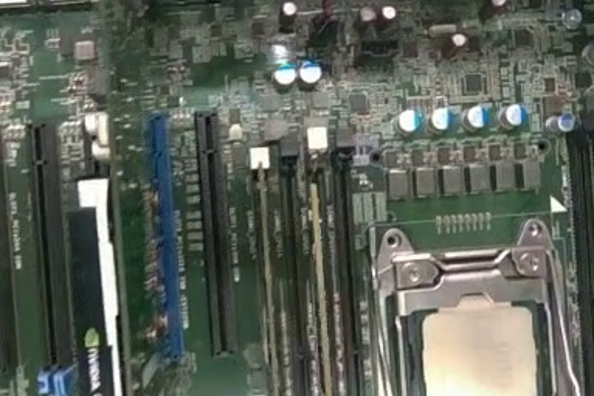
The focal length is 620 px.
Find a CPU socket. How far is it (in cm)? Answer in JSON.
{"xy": [480, 389], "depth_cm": 23.2}
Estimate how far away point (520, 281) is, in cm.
23.5
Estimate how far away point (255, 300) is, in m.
0.233
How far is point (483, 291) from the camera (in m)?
0.233
